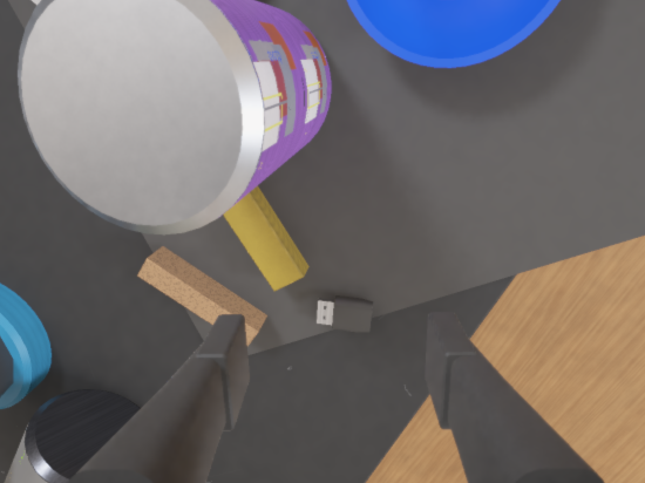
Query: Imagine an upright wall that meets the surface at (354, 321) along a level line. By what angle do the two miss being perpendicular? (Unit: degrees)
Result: About 0 degrees.
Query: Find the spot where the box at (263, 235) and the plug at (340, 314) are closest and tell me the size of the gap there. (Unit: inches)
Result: About 0.7 inches.
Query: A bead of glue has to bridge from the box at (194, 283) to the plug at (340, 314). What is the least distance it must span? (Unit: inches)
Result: About 1.1 inches.
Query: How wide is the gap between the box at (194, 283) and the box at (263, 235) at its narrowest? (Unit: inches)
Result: About 0.9 inches.
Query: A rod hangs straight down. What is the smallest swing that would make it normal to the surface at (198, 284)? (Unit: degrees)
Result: About 89 degrees.
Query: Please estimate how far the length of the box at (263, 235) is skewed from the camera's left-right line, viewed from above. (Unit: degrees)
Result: About 59 degrees.
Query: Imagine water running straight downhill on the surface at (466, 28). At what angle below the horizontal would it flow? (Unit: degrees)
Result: About 43 degrees.
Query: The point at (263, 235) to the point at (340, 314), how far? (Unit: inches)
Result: About 2.3 inches.
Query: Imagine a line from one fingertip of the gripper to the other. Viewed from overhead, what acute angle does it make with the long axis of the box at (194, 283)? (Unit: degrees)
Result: About 35 degrees.
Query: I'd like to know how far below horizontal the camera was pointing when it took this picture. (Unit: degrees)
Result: About 68 degrees.
